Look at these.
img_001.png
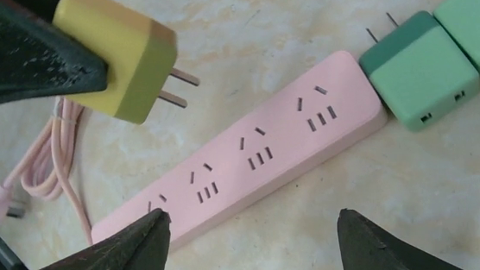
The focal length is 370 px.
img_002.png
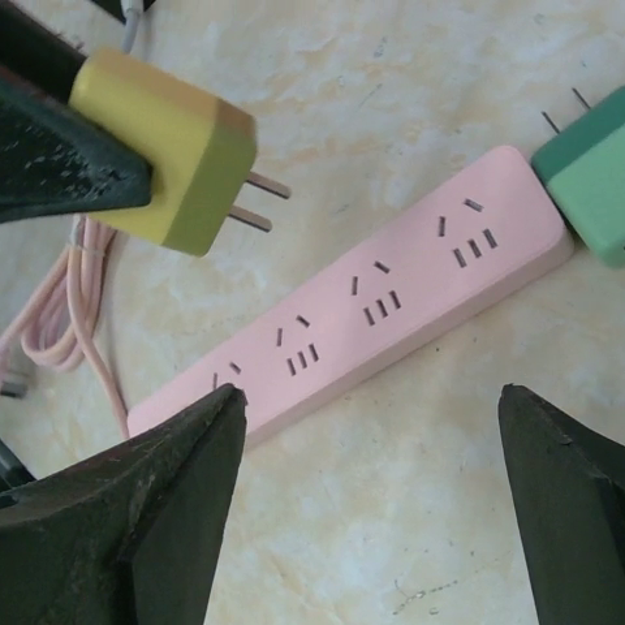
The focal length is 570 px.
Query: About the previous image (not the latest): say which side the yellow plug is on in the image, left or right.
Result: left
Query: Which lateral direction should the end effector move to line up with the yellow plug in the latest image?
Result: left
